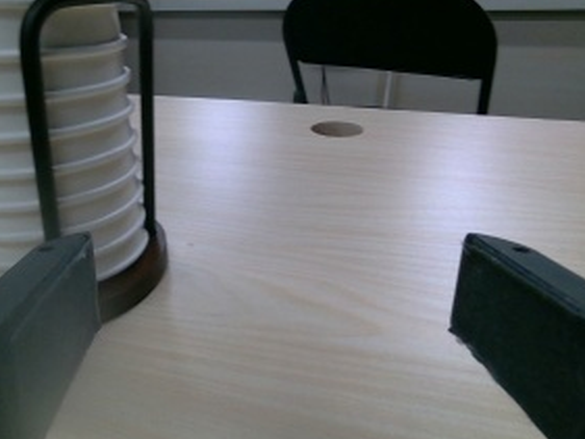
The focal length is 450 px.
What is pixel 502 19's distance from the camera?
4.447 ft

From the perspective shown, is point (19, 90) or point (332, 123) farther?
point (332, 123)

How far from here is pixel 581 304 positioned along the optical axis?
75 millimetres

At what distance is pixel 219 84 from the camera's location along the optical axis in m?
1.682

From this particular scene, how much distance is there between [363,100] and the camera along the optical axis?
5.130 feet

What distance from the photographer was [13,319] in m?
0.062

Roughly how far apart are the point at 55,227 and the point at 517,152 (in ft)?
1.174

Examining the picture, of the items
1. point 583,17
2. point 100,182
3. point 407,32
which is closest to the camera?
point 100,182

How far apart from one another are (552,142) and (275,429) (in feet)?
1.233

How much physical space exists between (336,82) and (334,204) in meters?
1.335

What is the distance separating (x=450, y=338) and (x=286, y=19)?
960 millimetres

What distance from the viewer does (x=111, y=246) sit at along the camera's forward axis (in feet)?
0.614

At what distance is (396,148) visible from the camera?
0.396 meters

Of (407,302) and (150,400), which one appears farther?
(407,302)

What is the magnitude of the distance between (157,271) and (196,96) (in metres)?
1.621

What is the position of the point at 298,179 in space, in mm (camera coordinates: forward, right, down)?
(333, 3, -29)

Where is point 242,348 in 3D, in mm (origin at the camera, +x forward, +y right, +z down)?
(178, -20, 51)

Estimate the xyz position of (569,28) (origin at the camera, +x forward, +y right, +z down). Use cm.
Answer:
(133.6, 74.1, -51.9)

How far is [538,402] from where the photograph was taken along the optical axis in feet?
0.265

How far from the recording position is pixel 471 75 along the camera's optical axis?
0.945 metres

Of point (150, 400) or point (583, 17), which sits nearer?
point (150, 400)

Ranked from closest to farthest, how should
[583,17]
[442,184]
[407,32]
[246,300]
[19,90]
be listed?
1. [19,90]
2. [246,300]
3. [442,184]
4. [407,32]
5. [583,17]

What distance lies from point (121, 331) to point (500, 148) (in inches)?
13.47
